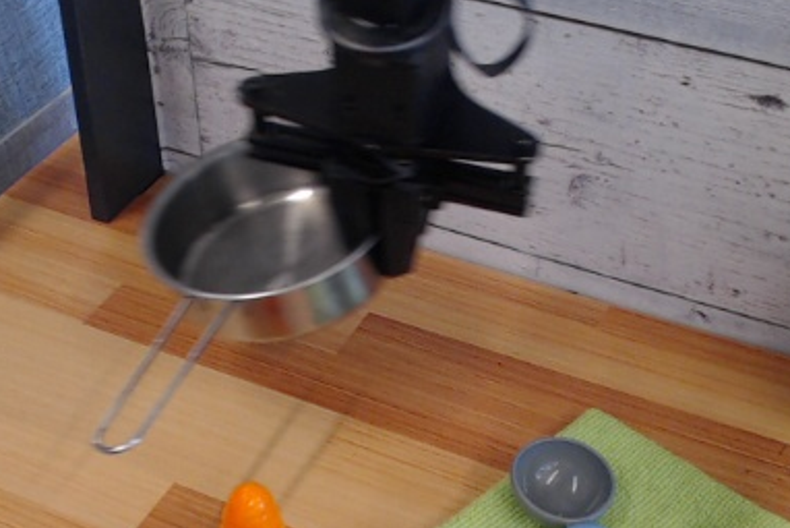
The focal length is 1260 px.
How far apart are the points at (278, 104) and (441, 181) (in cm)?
6.1
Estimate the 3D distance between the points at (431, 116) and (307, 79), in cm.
4.6
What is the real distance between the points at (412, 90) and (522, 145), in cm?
4.3
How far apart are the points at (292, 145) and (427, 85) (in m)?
0.057
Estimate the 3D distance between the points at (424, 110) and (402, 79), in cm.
2.3
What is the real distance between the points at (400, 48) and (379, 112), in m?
0.034
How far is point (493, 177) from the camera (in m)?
0.428
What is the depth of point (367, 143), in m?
0.414
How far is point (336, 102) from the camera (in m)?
0.407
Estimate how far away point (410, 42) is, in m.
0.372
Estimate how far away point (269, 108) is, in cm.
42.3
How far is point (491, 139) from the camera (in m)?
0.413
